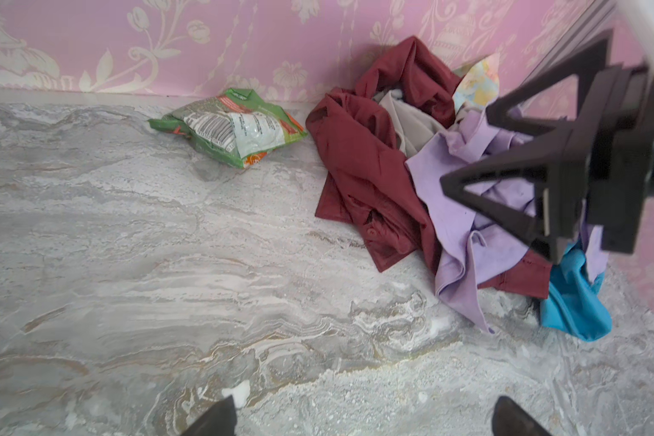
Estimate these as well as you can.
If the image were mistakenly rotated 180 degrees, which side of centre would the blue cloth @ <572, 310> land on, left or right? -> left
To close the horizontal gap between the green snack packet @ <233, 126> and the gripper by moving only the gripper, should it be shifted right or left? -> left
